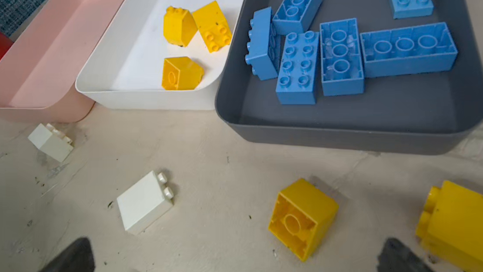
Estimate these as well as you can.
[request] If the picture were rotated 90 degrees clockwise, would the yellow lego at (474, 231) appear below or above the white lego at (144, 200)?
[reply] below
[request] To bring the white lego at (144, 200) toward the yellow lego at (474, 231), should the gripper drag it rightward in the image?
[reply] yes
